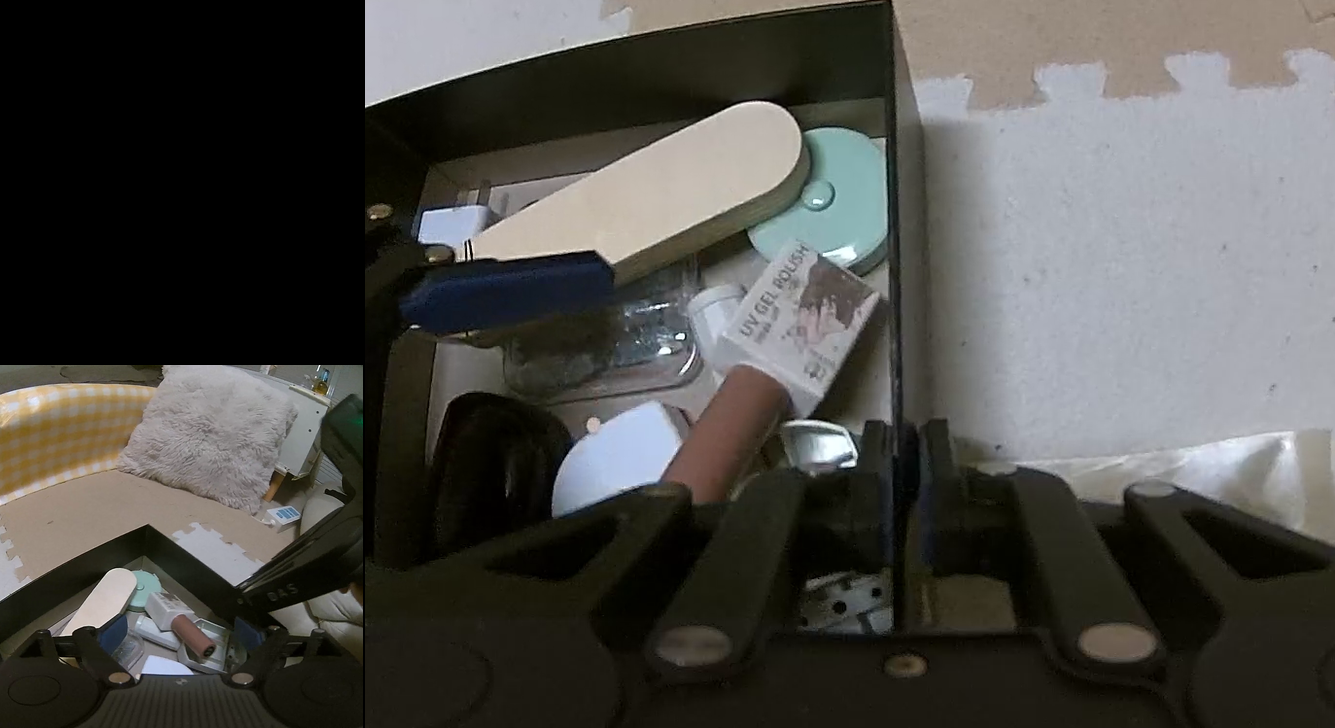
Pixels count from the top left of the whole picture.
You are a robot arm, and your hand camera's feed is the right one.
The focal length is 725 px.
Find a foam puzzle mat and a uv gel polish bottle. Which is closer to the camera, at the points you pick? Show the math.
Foam puzzle mat: at (1140, 264), depth ≈ 21.6 cm
Uv gel polish bottle: at (790, 343), depth ≈ 18.3 cm
Depths: 18.3 < 21.6
Closer to the camera: uv gel polish bottle
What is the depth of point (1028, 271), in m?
0.220
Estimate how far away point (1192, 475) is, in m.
0.189
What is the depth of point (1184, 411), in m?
0.199
